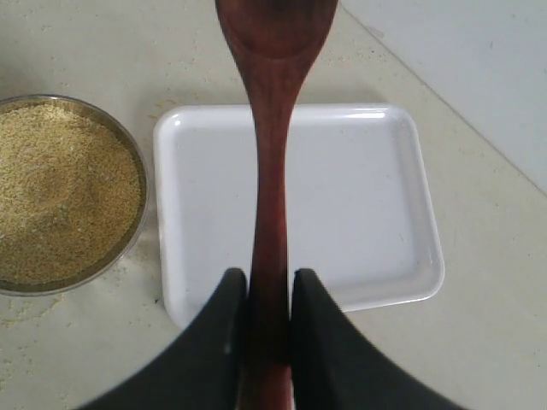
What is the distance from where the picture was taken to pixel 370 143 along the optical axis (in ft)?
1.406

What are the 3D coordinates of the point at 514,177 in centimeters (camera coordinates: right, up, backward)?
(26.5, 1.1, -46.4)

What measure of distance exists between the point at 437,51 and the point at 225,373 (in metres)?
0.439

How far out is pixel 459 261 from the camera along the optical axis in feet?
1.391

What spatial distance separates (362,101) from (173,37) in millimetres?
198

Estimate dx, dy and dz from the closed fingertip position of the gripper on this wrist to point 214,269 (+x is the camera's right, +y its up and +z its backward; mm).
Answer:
(-48, -39, -243)

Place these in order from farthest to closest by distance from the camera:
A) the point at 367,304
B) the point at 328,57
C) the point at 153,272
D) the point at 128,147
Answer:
the point at 328,57
the point at 367,304
the point at 153,272
the point at 128,147

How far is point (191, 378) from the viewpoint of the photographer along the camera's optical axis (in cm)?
6.7

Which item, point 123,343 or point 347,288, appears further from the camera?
point 347,288

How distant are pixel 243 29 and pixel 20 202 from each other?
0.253 m

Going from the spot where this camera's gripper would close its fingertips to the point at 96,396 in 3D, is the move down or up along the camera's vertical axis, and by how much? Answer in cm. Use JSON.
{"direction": "down", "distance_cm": 12.7}

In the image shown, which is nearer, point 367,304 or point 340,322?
point 340,322

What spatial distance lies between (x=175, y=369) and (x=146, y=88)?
351mm

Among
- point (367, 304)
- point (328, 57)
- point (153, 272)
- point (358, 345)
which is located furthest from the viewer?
point (328, 57)

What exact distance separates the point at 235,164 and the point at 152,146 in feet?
0.246

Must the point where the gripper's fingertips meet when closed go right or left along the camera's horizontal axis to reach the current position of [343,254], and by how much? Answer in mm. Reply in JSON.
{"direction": "right", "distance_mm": 68}

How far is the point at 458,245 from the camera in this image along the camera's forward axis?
428 mm

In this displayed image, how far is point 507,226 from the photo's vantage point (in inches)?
17.62

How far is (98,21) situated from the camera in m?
0.387

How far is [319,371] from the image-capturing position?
0.238 feet

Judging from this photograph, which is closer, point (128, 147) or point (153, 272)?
point (128, 147)

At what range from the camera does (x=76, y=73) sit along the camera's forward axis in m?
0.372

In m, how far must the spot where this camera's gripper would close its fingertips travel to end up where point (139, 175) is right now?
0.229

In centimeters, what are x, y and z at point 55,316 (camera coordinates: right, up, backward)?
(-16.5, -9.9, -32.7)

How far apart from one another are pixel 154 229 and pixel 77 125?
10.2cm

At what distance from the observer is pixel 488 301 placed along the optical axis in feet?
1.383

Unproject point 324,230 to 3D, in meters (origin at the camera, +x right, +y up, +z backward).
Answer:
(0.050, -0.040, -0.395)
